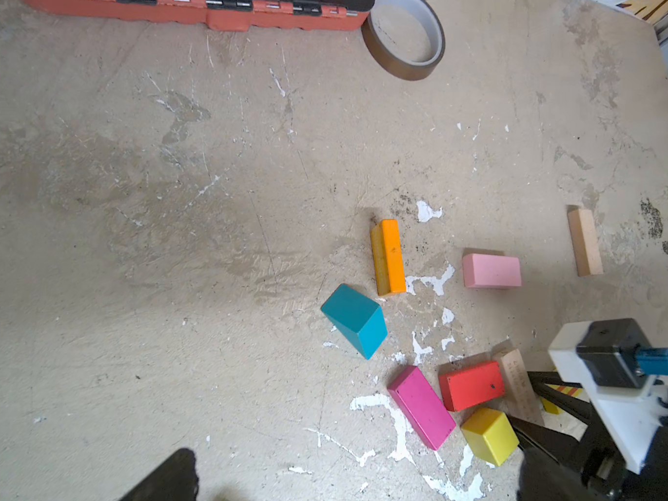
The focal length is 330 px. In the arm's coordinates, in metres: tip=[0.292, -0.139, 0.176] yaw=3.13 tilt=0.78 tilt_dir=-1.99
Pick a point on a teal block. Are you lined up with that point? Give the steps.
Teal block: pixel (348, 308)
Spot straight below the gripper: (272, 408)
Error right in the image ~ 0.052 m
Error up in the image ~ 0.071 m
Image right, in the arm's axes = (cos(yaw), sin(yaw)) = (cos(3.13), sin(3.13)) = (-1.000, 0.012)
Image up, in the arm's axes = (-sin(yaw), cos(yaw)) = (-0.012, -1.000)
Move = error right * image right + error up * image up = 0.052 * (-1.000, 0.012) + 0.071 * (-0.012, -1.000) = (-0.053, -0.070) m
Goal = tip + move = (0.292, -0.139) + (-0.053, -0.070) = (0.239, -0.209) m
Length of the move = sqrt((-0.053)**2 + (-0.070)**2) = 0.088 m
Lined up (within 0.02 m)? 0.088 >= 0.02, so no
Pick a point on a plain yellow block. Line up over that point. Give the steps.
Plain yellow block: pixel (491, 438)
Spot straight below the gripper: (272, 408)
Error right in the image ~ 0.177 m
Error up in the image ~ -0.027 m
Image right, in the arm's axes = (cos(yaw), sin(yaw)) = (cos(3.13), sin(3.13)) = (-1.000, 0.012)
Image up, in the arm's axes = (-sin(yaw), cos(yaw)) = (-0.012, -1.000)
Move = error right * image right + error up * image up = 0.177 * (-1.000, 0.012) + (-0.027) * (-0.012, -1.000) = (-0.177, 0.029) m
Goal = tip + move = (0.292, -0.139) + (-0.177, 0.029) = (0.115, -0.110) m
Length of the move = sqrt((-0.177)**2 + 0.029**2) = 0.179 m
Lined up before moving (within 0.02 m)? 0.179 >= 0.02, so no
